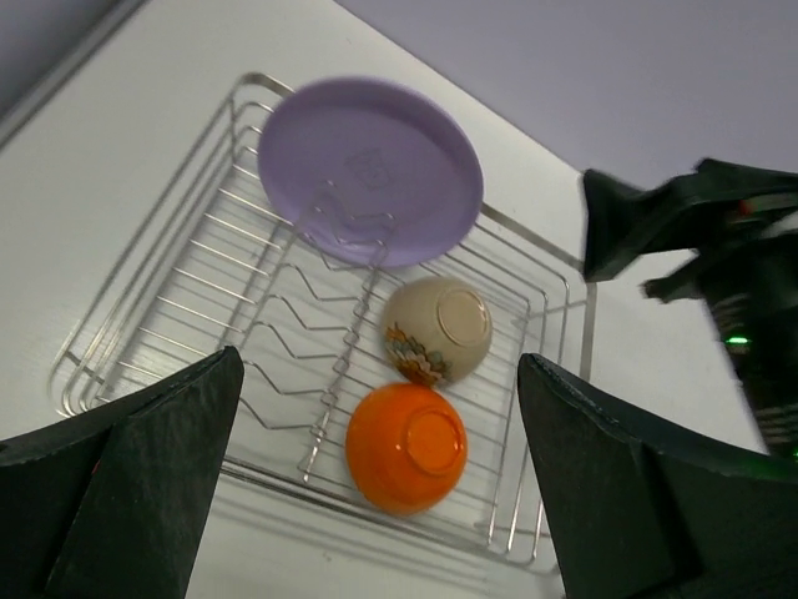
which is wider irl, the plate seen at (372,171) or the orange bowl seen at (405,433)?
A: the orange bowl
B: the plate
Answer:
B
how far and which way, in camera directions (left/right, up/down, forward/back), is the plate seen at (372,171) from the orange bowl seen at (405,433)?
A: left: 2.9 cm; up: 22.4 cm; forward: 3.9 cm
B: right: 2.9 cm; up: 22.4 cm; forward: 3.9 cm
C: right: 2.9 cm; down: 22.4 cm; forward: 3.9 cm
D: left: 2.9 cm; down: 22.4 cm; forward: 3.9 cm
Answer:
A
